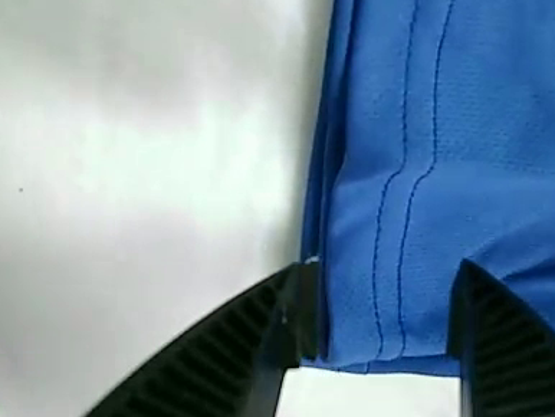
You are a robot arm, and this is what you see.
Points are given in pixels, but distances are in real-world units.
Q: distance between pixel 445,32 and pixel 544,9? Answer: approximately 0.9 inches
Looking at this photo, what's the depth of pixel 75,404? Answer: approximately 8.1 inches
What depth would a depth sensor at the camera report for pixel 318,105? Answer: approximately 5.9 inches
Where along the depth axis is pixel 144,40, counting from the camera? Answer: approximately 5.7 inches
From the camera, how far is pixel 269,191? Answer: approximately 6.4 inches
Work out how far pixel 445,32 is from the camera's viewpoint. Answer: approximately 5.4 inches
